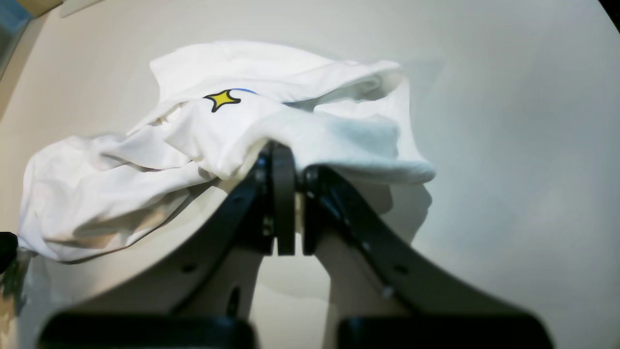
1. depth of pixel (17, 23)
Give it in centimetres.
54.2
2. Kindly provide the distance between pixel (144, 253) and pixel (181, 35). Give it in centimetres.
32.5
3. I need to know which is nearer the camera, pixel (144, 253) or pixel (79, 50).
pixel (144, 253)
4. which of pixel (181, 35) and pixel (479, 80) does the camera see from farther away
pixel (181, 35)
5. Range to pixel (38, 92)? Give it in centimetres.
44.3
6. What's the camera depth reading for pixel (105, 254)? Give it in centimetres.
30.7
